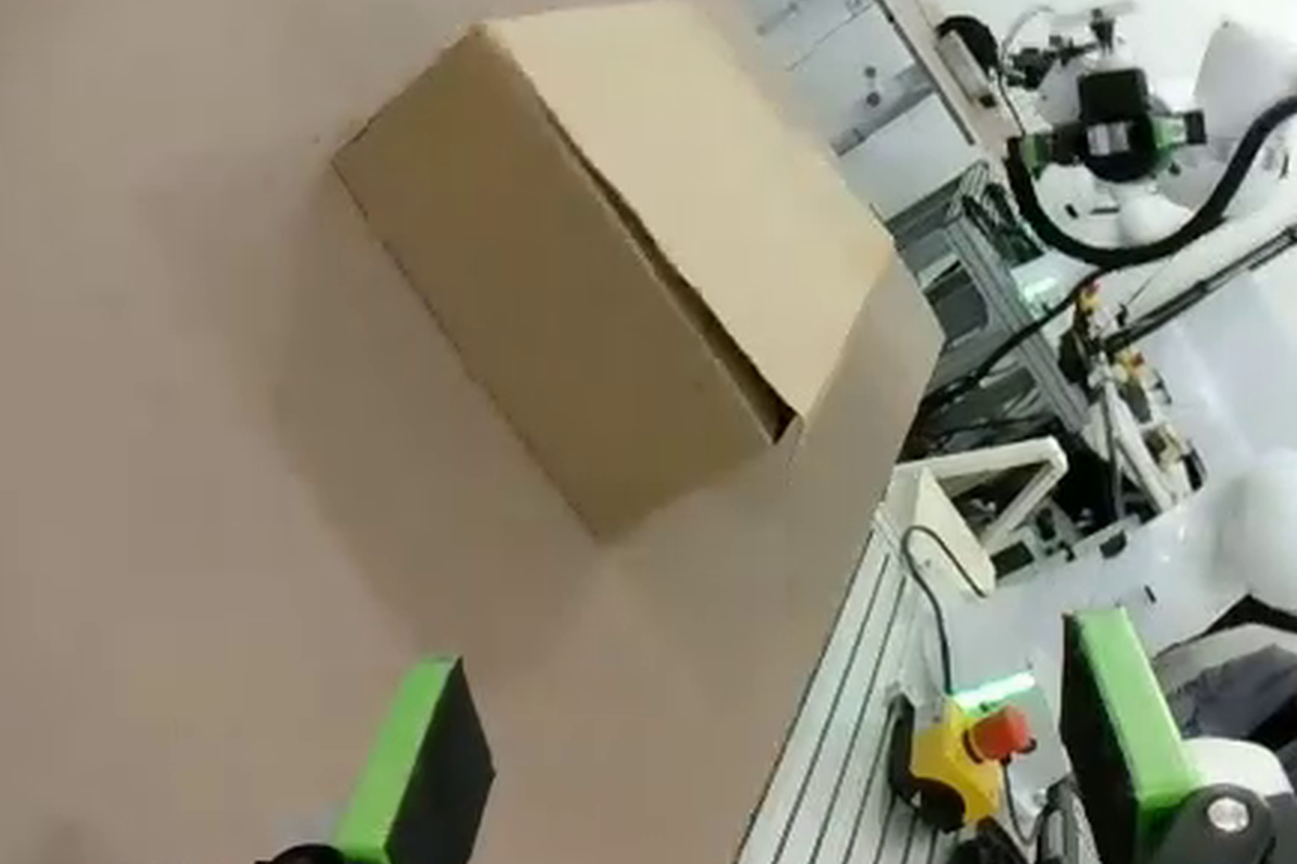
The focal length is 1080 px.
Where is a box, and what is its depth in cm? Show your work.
Position in the image: (617, 252)
Opposite edges: (471, 30), (779, 435)
Span in pixels = sqrt((779 - 471)**2 + (435 - 30)**2) = 509 px
Real span ~ 18.0 cm
Depth = focal length * real span / span in pixels = 1080 * 18.0 / 509 = 38.2 cm
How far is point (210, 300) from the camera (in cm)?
30.3
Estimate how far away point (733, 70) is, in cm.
57.9
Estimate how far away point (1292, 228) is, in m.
2.701
